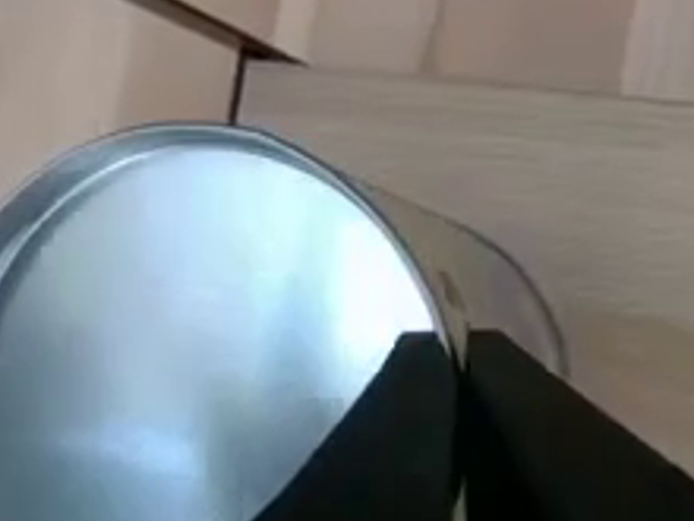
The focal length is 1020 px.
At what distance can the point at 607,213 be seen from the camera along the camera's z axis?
0.642ft

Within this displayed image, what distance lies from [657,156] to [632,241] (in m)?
0.017

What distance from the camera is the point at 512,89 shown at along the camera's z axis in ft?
0.672

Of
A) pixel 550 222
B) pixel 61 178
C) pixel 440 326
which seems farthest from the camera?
pixel 550 222

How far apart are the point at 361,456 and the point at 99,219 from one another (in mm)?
62

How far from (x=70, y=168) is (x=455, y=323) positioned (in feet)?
0.169

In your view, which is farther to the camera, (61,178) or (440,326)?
(61,178)

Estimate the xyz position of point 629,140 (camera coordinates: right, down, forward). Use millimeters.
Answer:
(54, -23, 195)

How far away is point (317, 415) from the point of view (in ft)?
0.375

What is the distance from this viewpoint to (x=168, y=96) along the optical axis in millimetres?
290

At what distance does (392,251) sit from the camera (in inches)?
4.40

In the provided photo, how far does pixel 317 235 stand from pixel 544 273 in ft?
0.312

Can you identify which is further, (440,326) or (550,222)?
(550,222)

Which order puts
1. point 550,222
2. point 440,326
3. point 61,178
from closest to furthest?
point 440,326 → point 61,178 → point 550,222

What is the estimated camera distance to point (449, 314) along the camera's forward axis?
0.109 m

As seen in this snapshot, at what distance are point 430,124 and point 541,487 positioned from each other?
14.5 centimetres

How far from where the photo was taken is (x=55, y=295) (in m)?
0.128

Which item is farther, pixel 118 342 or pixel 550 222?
pixel 550 222

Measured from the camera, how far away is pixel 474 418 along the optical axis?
0.090m

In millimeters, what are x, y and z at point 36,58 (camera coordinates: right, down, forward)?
(-95, -62, 310)

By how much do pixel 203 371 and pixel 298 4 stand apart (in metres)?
0.174

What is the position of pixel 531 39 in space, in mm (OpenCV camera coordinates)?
(45, -54, 248)

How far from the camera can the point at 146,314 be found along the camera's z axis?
12.3 centimetres
